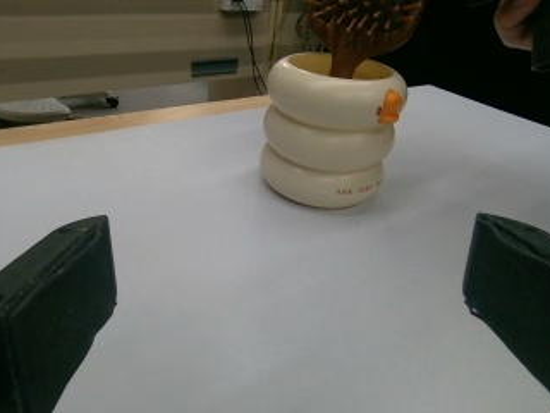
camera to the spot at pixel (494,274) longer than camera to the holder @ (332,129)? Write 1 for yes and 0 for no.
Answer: 0
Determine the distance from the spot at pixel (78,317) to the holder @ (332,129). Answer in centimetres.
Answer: 21.9 cm
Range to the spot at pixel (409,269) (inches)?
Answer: 9.9 in
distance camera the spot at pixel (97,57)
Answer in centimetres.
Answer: 124.8 cm
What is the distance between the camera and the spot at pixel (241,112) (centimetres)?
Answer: 45.6 cm
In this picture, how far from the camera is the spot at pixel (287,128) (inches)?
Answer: 10.7 in
